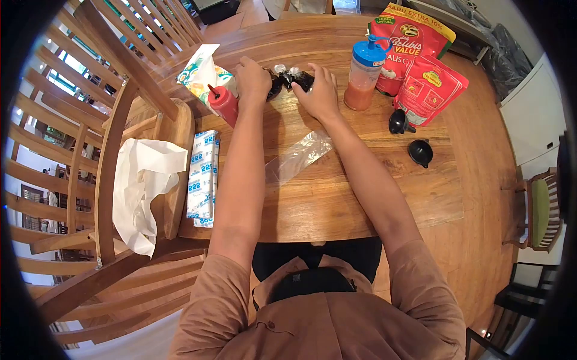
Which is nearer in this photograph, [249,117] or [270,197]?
[249,117]

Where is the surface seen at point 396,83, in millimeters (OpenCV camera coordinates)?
(251, -222, 339)

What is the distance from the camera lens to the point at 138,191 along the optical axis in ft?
1.01

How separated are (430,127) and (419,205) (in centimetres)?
20.7

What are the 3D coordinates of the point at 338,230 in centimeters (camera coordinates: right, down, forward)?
(10.0, 10.7, 35.8)

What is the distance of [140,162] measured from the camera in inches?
11.17

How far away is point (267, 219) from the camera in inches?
15.15

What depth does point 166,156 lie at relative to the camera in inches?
11.82

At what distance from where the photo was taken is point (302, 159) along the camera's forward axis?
40.0 cm

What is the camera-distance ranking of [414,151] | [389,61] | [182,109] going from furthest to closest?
[182,109]
[414,151]
[389,61]

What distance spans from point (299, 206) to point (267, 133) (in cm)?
18.2

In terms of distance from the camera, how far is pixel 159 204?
357 millimetres

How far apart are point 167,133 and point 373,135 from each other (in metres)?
0.51

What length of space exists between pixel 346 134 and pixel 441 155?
275 millimetres

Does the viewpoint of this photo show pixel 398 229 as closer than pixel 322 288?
Yes

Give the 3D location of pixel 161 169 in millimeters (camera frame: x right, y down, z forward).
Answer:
(-252, -16, 302)

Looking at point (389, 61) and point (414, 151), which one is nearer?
point (389, 61)

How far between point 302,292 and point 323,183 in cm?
29.9

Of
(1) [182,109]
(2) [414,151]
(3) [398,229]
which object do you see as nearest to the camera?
(3) [398,229]

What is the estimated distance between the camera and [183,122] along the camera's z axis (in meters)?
0.42

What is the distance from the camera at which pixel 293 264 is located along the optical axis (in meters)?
0.50

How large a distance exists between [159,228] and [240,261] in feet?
0.90

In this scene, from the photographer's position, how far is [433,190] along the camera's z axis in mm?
332
